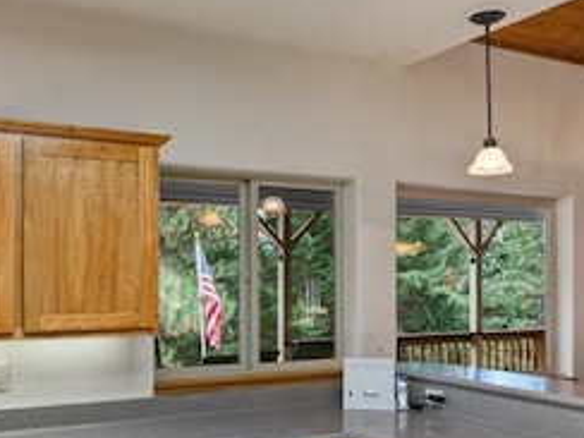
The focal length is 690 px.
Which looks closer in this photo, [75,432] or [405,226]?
[75,432]

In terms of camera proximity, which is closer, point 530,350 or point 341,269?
point 341,269

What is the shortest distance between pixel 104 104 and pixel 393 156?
1.67m

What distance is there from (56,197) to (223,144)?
1011 mm

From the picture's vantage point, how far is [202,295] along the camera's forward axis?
3397 millimetres

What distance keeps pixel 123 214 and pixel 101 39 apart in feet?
2.90

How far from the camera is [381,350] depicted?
12.5 ft

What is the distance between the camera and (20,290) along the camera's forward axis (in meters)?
2.49

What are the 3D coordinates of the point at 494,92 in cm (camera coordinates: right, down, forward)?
(120, -75, 442)

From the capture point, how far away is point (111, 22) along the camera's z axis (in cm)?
312

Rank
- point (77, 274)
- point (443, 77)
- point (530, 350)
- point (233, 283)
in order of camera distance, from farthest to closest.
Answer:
point (530, 350)
point (443, 77)
point (233, 283)
point (77, 274)

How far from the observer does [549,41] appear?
449 centimetres

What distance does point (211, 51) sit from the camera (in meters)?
3.38

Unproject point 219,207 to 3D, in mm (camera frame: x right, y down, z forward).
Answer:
(-395, -55, 3555)

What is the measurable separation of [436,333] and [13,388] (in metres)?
3.78

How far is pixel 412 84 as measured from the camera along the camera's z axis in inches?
160

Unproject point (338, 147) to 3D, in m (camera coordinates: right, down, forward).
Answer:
(0.23, -0.37, 3.75)

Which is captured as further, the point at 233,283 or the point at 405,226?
the point at 405,226

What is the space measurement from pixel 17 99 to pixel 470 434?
7.73 feet

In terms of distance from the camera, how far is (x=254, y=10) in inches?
123

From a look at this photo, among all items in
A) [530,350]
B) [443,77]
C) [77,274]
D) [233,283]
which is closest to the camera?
[77,274]

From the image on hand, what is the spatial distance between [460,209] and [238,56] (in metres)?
1.85

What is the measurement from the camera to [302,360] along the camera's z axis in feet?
12.2
